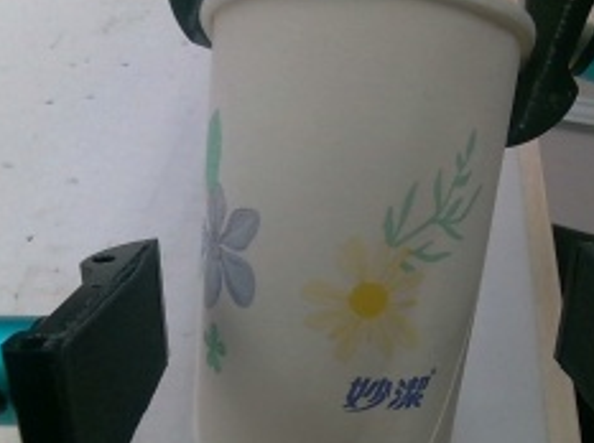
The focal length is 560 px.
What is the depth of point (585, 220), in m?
0.935
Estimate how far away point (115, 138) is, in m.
0.253
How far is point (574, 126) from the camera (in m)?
1.071
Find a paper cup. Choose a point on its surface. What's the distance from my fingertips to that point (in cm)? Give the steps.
Where the fingertips would meet: at (360, 303), depth ≈ 11.4 cm
Paper cup: at (368, 57), depth ≈ 6.8 cm
Forward = object depth − fingertip depth = 6.8 − 11.4 = -4.6 cm
Right of the fingertips ≈ -0.3 cm
Down from the fingertips ≈ -3.3 cm
Distance = √(forward² + right² + down²) = √((-4.6)² + (-0.3)² + (-3.3)²) = 5.7 cm
